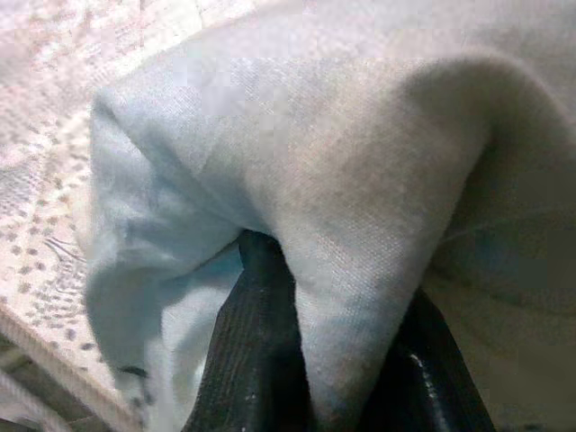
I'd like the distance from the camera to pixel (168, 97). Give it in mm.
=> Looks like 70 mm.
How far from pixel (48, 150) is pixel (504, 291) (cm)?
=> Around 44.0 cm.
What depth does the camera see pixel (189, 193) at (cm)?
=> Approximately 7.9 cm.
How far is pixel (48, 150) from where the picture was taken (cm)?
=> 39.1 cm, roughly.
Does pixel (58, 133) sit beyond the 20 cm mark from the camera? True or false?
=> True.
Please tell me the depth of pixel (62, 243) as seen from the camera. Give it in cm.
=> It's about 31.5 cm away.
